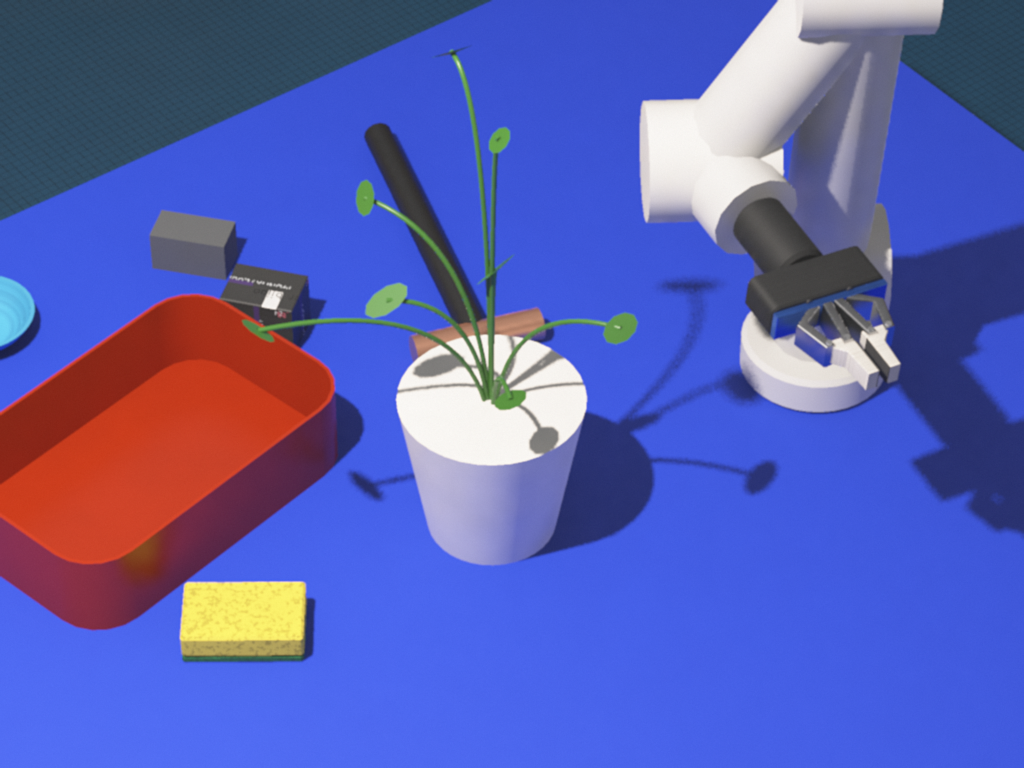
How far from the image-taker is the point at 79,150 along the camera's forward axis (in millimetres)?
4032

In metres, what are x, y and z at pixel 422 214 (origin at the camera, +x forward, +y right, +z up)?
(2.910, -0.076, 0.144)

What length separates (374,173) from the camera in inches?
117.72

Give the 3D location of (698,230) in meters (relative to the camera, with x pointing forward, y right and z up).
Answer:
(2.935, 0.160, 0.132)

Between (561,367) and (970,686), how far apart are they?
0.392 metres

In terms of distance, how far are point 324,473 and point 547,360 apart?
0.712 feet

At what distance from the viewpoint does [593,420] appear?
2762 mm

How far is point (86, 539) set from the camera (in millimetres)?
2658

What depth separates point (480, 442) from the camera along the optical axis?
2.556 metres

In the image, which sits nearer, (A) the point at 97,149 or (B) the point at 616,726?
(B) the point at 616,726

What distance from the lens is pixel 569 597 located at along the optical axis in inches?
103.07

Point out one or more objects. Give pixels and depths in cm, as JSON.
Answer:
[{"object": "hammer", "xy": [426, 220], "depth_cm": 290.4}, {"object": "sponge", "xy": [243, 622], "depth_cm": 256.1}]

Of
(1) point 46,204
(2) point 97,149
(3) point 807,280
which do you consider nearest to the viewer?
(3) point 807,280

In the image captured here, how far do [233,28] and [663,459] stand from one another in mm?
1626

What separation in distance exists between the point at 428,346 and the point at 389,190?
0.218 metres

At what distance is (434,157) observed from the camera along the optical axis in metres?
3.006

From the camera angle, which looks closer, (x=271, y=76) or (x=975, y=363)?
(x=975, y=363)

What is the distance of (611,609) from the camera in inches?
102.72
